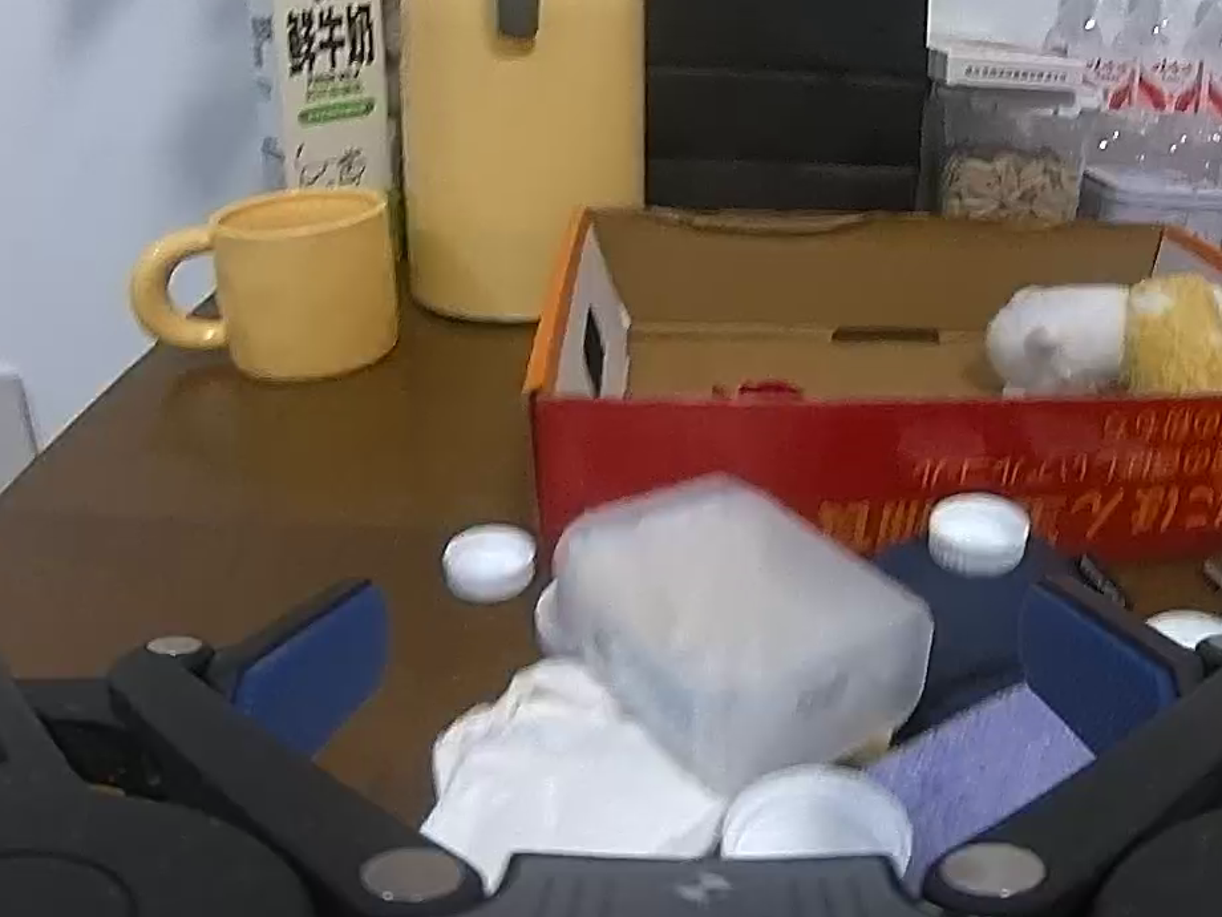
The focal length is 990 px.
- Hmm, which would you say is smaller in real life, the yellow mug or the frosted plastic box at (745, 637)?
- the frosted plastic box
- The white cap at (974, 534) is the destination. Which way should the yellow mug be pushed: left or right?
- right
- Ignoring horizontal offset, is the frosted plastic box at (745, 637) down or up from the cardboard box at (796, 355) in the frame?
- down
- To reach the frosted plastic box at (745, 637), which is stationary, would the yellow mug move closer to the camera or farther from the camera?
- closer
